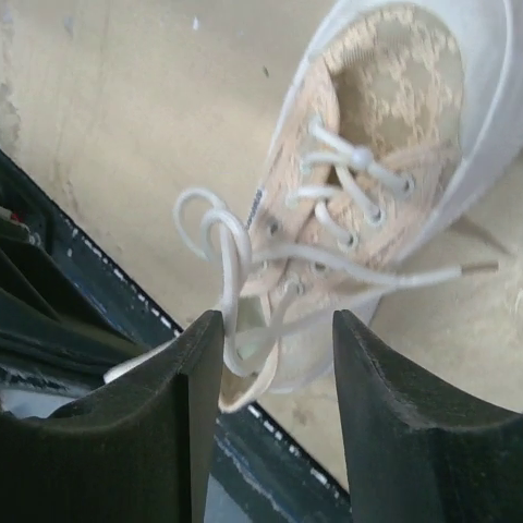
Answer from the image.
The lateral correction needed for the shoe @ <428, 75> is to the right.
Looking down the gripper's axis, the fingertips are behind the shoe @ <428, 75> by 7.9 centimetres.
